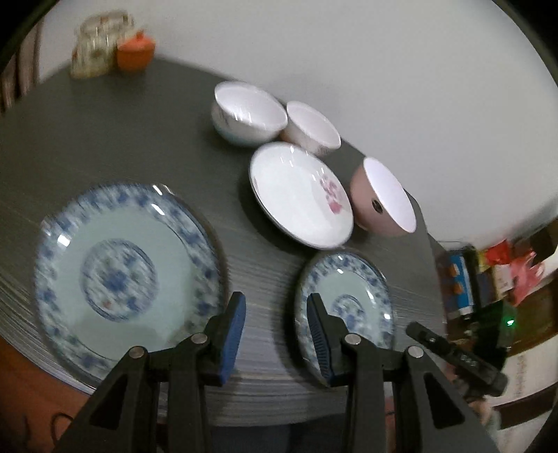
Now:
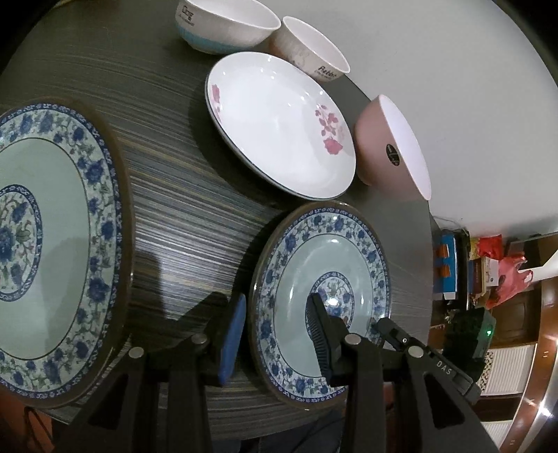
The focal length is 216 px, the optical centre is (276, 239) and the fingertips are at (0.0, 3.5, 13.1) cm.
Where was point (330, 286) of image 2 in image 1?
[345, 304]
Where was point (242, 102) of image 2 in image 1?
[272, 185]
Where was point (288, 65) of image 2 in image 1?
[297, 150]
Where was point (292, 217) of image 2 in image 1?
[313, 260]
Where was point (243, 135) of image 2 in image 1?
[276, 208]
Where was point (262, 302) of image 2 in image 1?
[304, 315]
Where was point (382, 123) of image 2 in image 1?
[367, 183]
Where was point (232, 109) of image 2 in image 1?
[267, 190]
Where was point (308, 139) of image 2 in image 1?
[317, 204]
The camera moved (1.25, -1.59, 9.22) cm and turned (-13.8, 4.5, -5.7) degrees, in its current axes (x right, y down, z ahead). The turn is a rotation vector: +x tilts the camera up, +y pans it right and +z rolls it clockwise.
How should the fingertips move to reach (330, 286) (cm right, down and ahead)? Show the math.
Match in image 1: (345, 304)
Lens distortion: too large to triangulate
Depth by eye ~ 19.1 cm
Right of the camera ~ 5.0 cm
Down from the camera ~ 4.3 cm
From the fingertips = (right, down, depth) - fingertips = (5.0, 4.3, 19.1) - (0.0, 3.5, 13.1) = (5.0, 0.8, 6.0) cm
Between the fingers? no
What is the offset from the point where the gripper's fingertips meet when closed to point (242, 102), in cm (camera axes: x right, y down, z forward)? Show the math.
Match in image 1: (272, 185)
Lens distortion: too large to triangulate
Depth by eye ~ 16.4 cm
Right of the camera ~ -3.0 cm
Down from the camera ~ -12.2 cm
From the fingertips = (right, down, depth) - fingertips = (-3.0, -12.2, 16.4) - (0.0, 3.5, 13.1) = (-3.0, -15.7, 3.3) cm
Between the fingers? no
